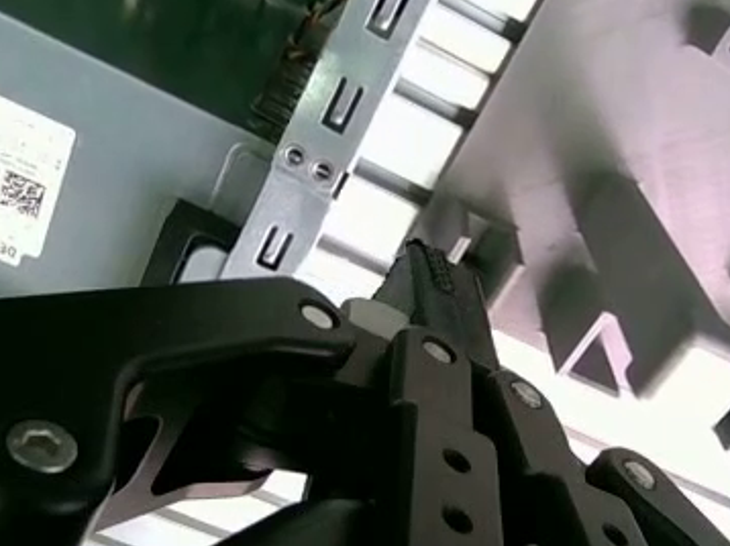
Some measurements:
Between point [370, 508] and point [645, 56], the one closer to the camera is point [370, 508].
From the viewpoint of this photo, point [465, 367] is 12.1 centimeters away.
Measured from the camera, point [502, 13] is 33.0 centimeters away.
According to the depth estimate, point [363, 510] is 9.0 centimeters from the camera.
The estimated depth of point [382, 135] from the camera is 35.4 centimeters.
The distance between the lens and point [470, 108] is 34.7 centimeters.
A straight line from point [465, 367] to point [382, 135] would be 24.4 centimeters long.
